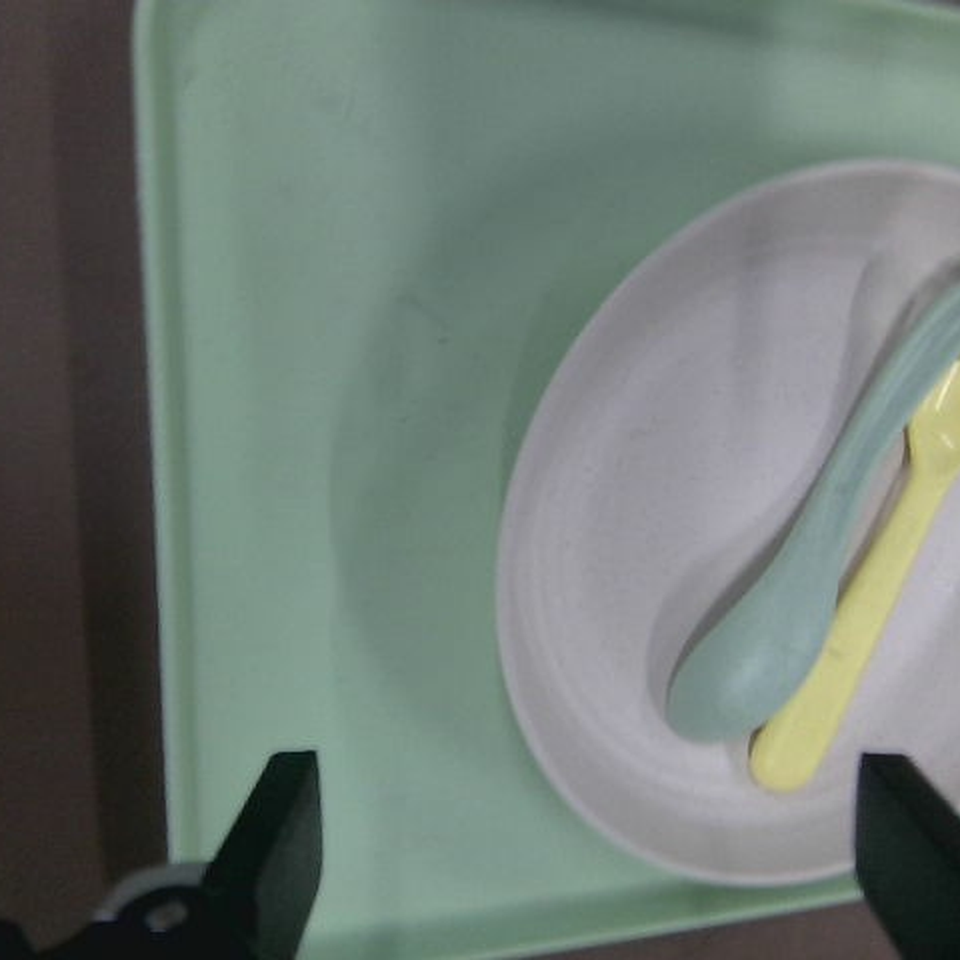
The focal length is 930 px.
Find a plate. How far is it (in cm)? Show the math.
Pixel: (689, 421)
Opposite edges: (811, 169), (811, 877)
Size in pixels = 877 - 169 = 708 px
Real size ≈ 21.8 cm
Distance = focal length * real size / size in pixels = 930 * 21.8 / 708 = 28.6 cm
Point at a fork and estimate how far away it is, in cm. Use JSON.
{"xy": [955, 415], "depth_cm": 28.6}
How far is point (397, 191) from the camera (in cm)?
25.7
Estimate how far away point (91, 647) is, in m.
0.258
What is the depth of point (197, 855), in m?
0.273
